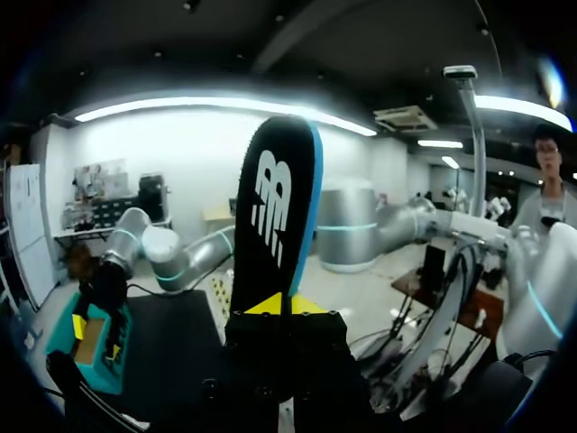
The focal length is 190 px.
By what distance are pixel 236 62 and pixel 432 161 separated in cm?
676.9

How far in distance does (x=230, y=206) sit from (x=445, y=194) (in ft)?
21.695

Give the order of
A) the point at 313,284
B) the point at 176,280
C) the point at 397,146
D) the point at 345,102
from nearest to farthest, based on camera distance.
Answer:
the point at 176,280
the point at 313,284
the point at 345,102
the point at 397,146

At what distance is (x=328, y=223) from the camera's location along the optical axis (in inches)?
13.08

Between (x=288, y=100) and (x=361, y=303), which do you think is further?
(x=288, y=100)

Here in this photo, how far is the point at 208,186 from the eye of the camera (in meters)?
2.820

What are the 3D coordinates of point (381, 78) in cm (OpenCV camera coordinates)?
(167.1, -254.4, 239.0)

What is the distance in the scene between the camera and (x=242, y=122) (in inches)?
112.65

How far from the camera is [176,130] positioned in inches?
93.74

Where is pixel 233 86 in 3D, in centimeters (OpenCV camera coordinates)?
(-87.6, -213.9, 237.3)

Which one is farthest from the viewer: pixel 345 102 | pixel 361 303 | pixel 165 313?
pixel 345 102

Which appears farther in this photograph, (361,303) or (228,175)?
(228,175)

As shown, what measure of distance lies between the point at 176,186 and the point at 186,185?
166 mm

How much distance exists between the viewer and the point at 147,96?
163.6 centimetres

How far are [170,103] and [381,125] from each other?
14.557 feet

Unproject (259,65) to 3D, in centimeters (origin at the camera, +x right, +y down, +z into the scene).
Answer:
(-42.8, -228.7, 208.3)

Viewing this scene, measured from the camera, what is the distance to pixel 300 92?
113.81 inches

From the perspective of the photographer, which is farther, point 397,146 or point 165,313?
point 397,146

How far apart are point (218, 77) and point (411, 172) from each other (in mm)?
5714

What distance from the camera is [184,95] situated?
1.898 meters

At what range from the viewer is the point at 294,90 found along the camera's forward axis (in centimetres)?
283.1

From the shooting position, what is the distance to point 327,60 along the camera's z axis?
222.9 centimetres

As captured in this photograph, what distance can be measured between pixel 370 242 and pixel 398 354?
44.67 inches
